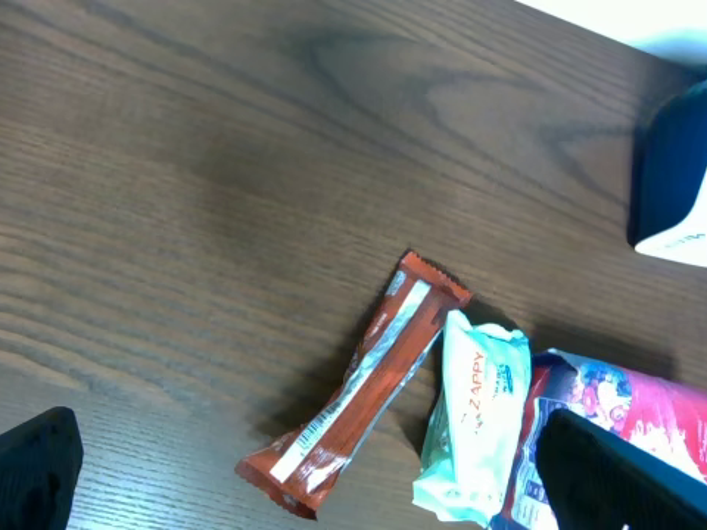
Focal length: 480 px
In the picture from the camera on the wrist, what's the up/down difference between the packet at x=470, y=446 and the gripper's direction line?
Moving 13.4 centimeters down aligns it.
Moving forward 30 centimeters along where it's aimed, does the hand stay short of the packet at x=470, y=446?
No.
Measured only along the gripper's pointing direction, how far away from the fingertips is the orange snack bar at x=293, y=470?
10.9 centimeters or so.
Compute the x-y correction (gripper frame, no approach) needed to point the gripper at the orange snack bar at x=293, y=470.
You'd move 0.7 centimeters left and 13.7 centimeters down.
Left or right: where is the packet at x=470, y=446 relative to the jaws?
It's right for the packet at x=470, y=446.
